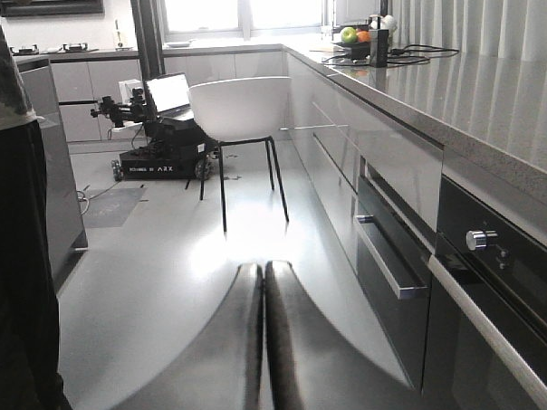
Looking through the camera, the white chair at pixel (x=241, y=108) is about 2260 millimeters away.
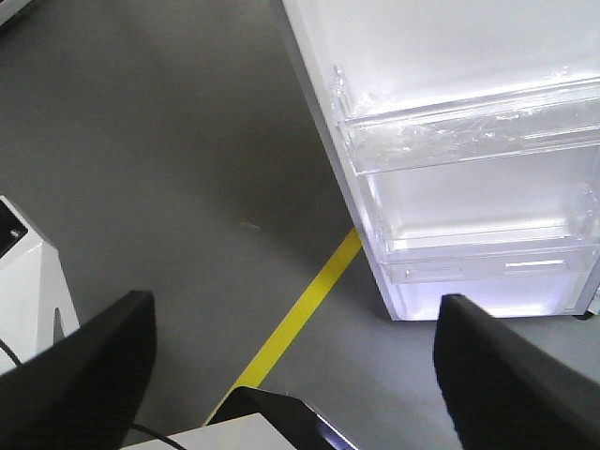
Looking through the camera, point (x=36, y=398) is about 70 millimeters away.
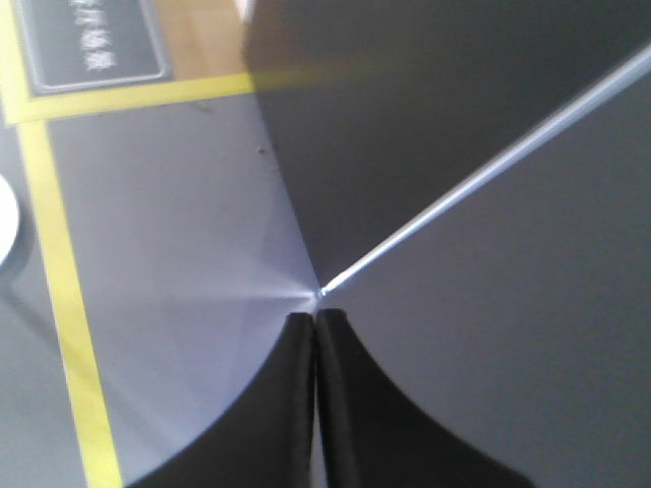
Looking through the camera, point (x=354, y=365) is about 90 millimeters away.
